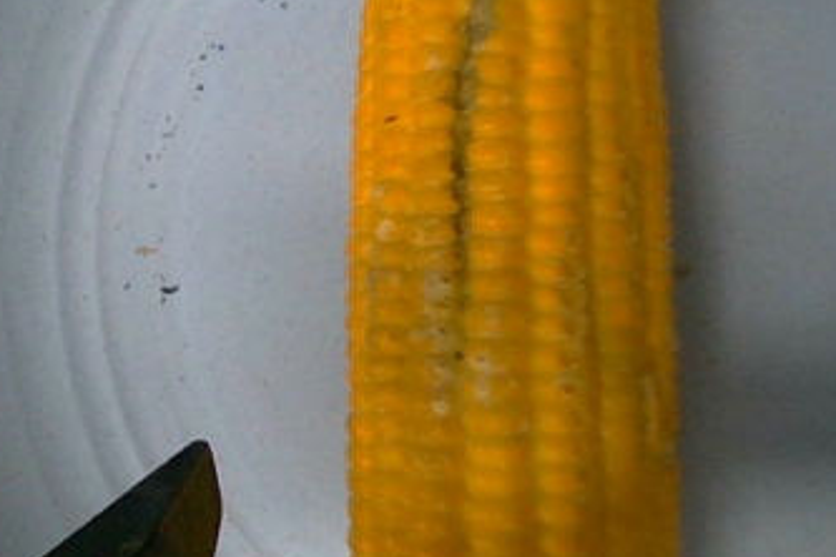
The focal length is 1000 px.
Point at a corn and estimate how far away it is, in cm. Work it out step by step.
Pixel: (510, 324)
Opposite edges: (350, 281), (671, 281)
Size in the image = 671 - 350 = 321 px
Physical size ~ 4.4 cm
Distance from the camera = focal length * physical size / size in the image = 1000 * 4.4 / 321 = 13.7 cm
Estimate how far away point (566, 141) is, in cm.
13.1
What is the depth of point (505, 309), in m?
0.13
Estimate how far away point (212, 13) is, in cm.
18.6
